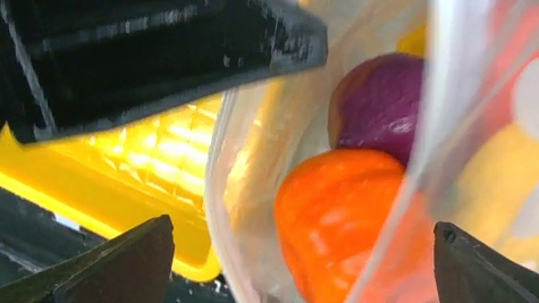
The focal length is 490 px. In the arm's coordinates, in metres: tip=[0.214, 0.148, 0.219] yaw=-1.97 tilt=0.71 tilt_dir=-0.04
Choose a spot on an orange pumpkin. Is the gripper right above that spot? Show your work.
Orange pumpkin: pixel (344, 225)
Going straight down, the gripper lands at: (324, 202)
Offset right in the image ~ 0.008 m
Offset up in the image ~ -0.008 m
Image right, in the arm's axes = (cos(yaw), sin(yaw)) = (cos(-1.97), sin(-1.97)) = (-0.389, -0.921)
Image up, in the arm's axes = (-sin(yaw), cos(yaw)) = (0.921, -0.389)
Move = offset right * image right + offset up * image up = 0.008 * (-0.389, -0.921) + (-0.008) * (0.921, -0.389) = (-0.010, -0.004) m
Target = tip + move = (0.214, 0.148) + (-0.010, -0.004) = (0.204, 0.144) m
Distance to move = sqrt((-0.010)**2 + (-0.004)**2) = 0.011 m
Lined up (within 0.02 m)? 0.011 < 0.02, so yes
